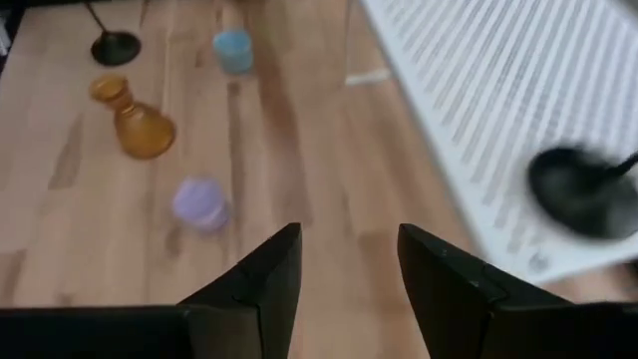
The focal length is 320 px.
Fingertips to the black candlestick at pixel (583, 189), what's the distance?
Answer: 16.8 centimetres from the fingertips.
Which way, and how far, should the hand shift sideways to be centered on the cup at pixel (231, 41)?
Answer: Should be 14.1 centimetres left.
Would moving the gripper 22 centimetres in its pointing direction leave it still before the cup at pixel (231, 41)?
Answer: yes
